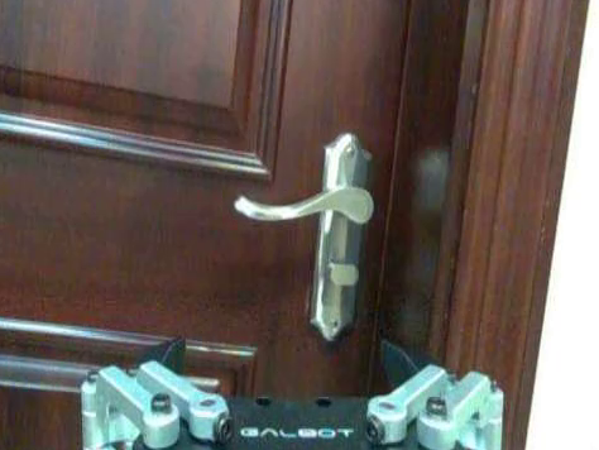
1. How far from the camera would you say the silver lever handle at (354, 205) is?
35.6 centimetres
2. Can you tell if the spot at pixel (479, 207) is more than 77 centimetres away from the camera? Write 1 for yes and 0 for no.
0
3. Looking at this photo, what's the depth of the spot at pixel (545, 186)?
30.9 centimetres
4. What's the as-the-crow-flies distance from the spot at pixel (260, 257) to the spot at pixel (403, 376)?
24.4 centimetres
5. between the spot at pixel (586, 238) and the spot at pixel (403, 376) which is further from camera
The spot at pixel (586, 238)
